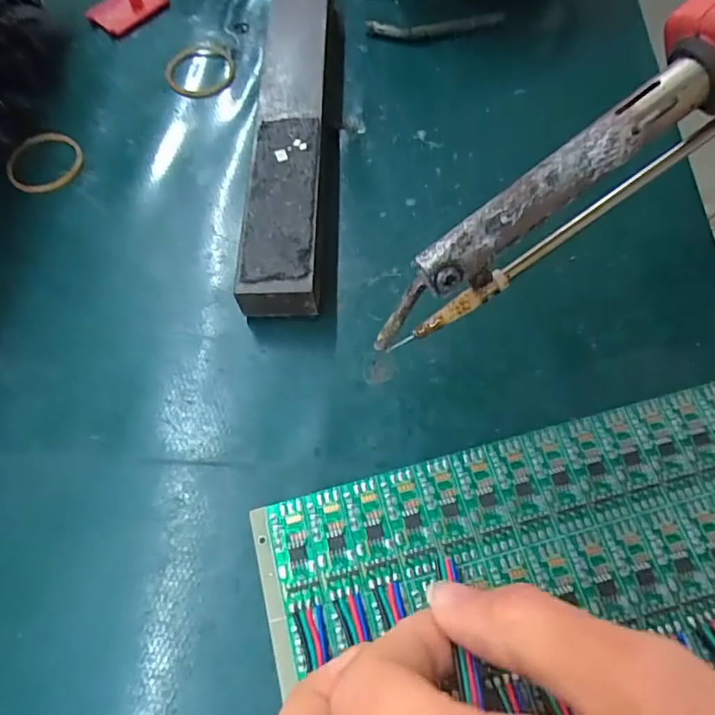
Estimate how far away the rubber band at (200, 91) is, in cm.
27.1
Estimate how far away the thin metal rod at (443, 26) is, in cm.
27.3
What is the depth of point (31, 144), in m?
0.24
